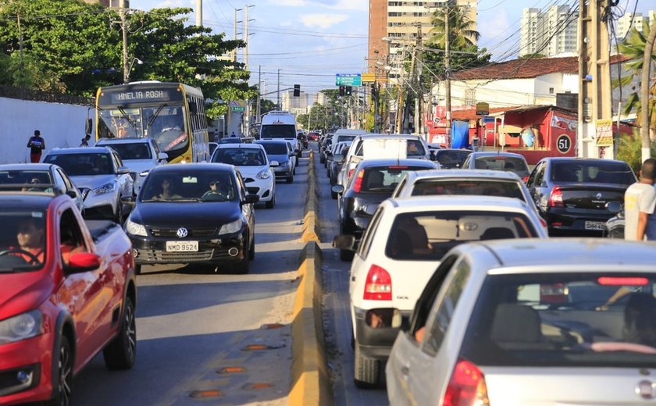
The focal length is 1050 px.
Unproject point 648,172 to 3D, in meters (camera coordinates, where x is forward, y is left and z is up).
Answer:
(11.61, -3.55, 0.33)

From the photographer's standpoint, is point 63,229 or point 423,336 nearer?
point 423,336

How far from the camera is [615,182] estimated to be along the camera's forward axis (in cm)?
1916

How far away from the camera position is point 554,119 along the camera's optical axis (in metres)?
58.2

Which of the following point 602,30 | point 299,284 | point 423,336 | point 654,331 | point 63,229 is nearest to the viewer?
point 654,331

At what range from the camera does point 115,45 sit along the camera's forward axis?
6788 centimetres

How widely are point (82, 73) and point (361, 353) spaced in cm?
6324

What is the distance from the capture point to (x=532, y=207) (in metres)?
10.4

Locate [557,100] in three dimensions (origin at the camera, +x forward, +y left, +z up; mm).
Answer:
(61750, -13546, 6048)

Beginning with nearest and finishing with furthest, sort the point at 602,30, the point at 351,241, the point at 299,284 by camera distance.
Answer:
the point at 351,241, the point at 299,284, the point at 602,30

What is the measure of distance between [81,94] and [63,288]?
207 feet

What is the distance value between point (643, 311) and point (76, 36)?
6609 centimetres

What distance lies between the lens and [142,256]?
47.7 feet

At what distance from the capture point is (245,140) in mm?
52156

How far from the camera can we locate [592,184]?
18.6 metres

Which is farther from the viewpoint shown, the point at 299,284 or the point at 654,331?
the point at 299,284

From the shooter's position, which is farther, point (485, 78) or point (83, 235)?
point (485, 78)

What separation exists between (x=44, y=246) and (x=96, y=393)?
1.53 meters

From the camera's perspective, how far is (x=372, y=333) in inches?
306

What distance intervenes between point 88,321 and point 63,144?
44615 millimetres

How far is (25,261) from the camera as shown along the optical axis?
7.09 m

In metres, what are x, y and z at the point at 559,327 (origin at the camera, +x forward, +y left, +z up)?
(4.36, -0.96, -0.52)

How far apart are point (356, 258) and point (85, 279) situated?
2.53m
